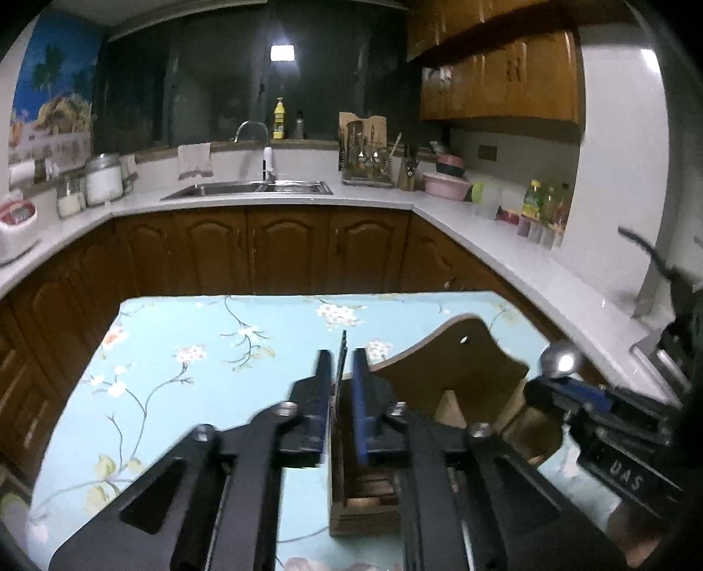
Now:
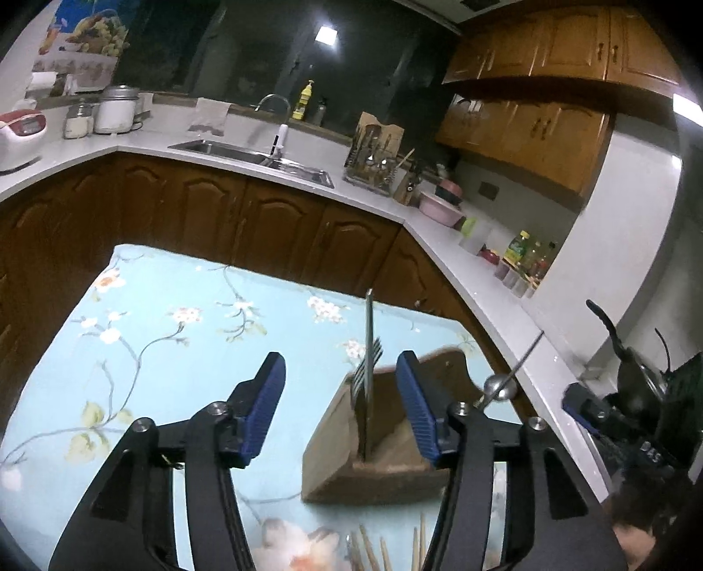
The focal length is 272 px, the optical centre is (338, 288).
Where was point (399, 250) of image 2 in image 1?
[416, 236]
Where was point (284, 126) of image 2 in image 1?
[267, 149]
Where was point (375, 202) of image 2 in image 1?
[379, 196]
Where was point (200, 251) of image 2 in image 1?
[219, 289]
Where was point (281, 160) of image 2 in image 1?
[276, 183]
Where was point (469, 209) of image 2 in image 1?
[474, 176]
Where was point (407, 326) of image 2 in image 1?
[434, 309]
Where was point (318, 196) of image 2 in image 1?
[318, 205]
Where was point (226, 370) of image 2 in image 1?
[235, 400]
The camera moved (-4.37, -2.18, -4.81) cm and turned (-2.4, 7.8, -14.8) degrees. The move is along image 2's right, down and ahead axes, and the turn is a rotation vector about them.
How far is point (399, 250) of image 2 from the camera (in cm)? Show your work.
In image 1: (416, 236)
Lens distortion: small
With the camera's turn undone = (416, 236) rotated by (2.4, -7.8, 14.8) degrees = (390, 243)
Parallax in x = 390 - 399 = -9 px, too small to triangulate
Estimated depth ≈ 119.0 cm
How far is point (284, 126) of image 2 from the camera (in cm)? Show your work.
In image 1: (267, 149)
Lens distortion: too large to triangulate
Estimated depth ≈ 125.8 cm
